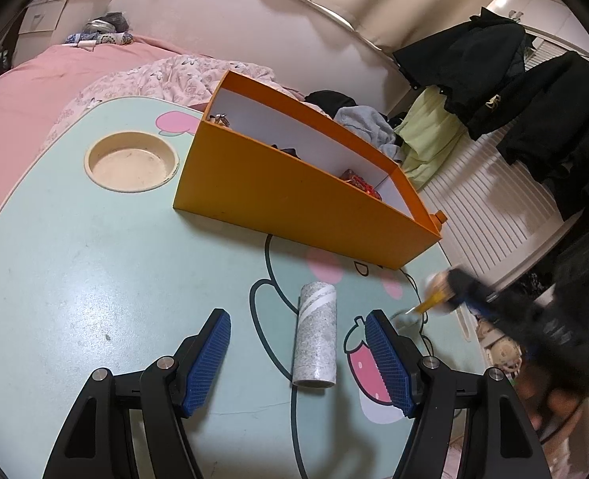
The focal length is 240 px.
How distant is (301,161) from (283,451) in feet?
0.533

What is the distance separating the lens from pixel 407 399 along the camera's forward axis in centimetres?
6.0

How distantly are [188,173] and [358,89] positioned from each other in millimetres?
1391

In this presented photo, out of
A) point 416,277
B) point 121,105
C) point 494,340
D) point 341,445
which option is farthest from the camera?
point 494,340

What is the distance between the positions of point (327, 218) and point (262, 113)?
0.135 metres

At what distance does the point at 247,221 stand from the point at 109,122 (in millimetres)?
169

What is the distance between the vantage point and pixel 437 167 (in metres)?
0.901

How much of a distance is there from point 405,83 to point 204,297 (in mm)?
1567

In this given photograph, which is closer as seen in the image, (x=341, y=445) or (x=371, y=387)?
(x=341, y=445)

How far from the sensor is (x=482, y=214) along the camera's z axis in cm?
69.9

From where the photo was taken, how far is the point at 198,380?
0.231 feet

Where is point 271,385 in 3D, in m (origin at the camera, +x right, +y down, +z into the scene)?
(-0.012, 0.077, 0.112)

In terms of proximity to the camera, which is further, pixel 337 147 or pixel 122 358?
pixel 337 147

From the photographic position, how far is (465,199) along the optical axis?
30.57 inches

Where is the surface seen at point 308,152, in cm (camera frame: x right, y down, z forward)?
(1.6, -9.8, 26.3)

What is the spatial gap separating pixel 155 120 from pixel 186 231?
0.145 metres

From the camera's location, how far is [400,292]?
241 millimetres

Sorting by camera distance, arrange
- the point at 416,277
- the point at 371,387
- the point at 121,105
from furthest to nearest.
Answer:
the point at 416,277 > the point at 121,105 > the point at 371,387

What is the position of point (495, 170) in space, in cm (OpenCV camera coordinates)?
(76.7, -27.8, 67.2)

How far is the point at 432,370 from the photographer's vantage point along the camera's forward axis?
0.208 ft

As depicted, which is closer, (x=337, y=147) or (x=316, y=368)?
(x=316, y=368)

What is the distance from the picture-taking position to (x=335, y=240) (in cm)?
20.5

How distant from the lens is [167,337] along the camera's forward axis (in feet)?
0.326
